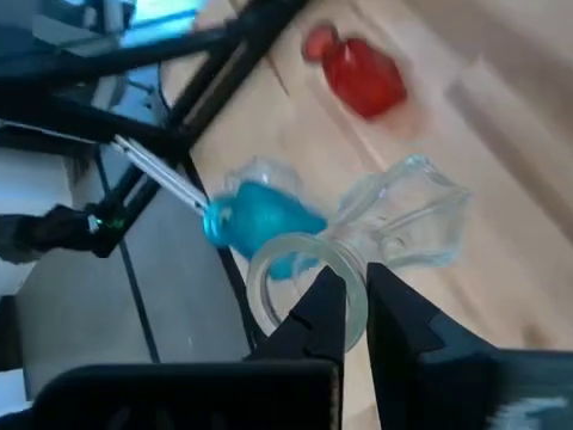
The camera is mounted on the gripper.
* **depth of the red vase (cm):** 35.5
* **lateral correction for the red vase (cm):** 3.1 to the right
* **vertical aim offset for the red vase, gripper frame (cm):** 5.0 up
